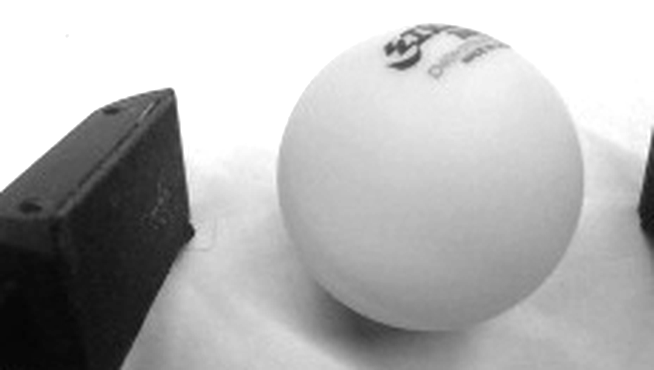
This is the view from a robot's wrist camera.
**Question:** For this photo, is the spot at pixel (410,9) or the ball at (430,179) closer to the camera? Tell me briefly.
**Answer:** Going with the ball at (430,179).

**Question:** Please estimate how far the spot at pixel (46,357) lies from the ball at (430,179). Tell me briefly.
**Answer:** It's about 4.6 cm.

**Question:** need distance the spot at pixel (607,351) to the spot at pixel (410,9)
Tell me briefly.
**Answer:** It comes to 6.9 cm.

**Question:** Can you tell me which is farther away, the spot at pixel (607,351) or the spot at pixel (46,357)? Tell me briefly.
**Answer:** That's the spot at pixel (607,351).

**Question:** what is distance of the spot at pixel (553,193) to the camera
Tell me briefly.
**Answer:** It's about 7.5 cm away.

